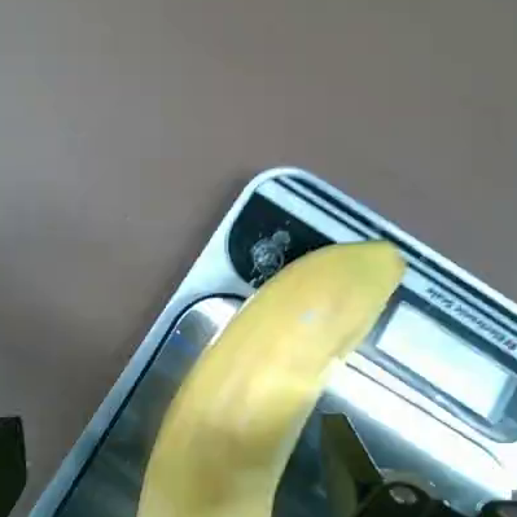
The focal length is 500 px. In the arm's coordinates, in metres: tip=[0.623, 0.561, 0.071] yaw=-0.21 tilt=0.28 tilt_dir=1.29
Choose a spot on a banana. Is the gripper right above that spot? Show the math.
Banana: pixel (259, 410)
Going straight down, the gripper lands at: (176, 418)
Gap right in the image ~ 0.026 m
Gap up in the image ~ 0.002 m
Image right, in the arm's axes = (cos(yaw), sin(yaw)) = (cos(-0.21), sin(-0.21)) = (0.978, -0.208)
Image up, in the arm's axes = (-sin(yaw), cos(yaw)) = (0.208, 0.978)
Move = gap right * image right + gap up * image up = 0.026 * (0.978, -0.208) + 0.002 * (0.208, 0.978) = (0.026, -0.003) m
Target = tip + move = (0.623, 0.561) + (0.026, -0.003) = (0.649, 0.558) m
Length of the move = sqrt(0.026**2 + (-0.003)**2) = 0.026 m
Lined up (within 0.02 m)? 0.026 >= 0.02, so no
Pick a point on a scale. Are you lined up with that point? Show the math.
Scale: pixel (437, 364)
Going straight down, the gripper lands at: (176, 418)
Gap right in the image ~ 0.098 m
Gap up in the image ~ 0.013 m
Image right, in the arm's axes = (cos(yaw), sin(yaw)) = (cos(-0.21), sin(-0.21)) = (0.978, -0.208)
Image up, in the arm's axes = (-sin(yaw), cos(yaw)) = (0.208, 0.978)
Move = gap right * image right + gap up * image up = 0.098 * (0.978, -0.208) + 0.013 * (0.208, 0.978) = (0.099, -0.008) m
Target = tip + move = (0.623, 0.561) + (0.099, -0.008) = (0.722, 0.553) m
Length of the move = sqrt(0.099**2 + (-0.008)**2) = 0.099 m
Lined up (within 0.02 m)? 0.099 >= 0.02, so no
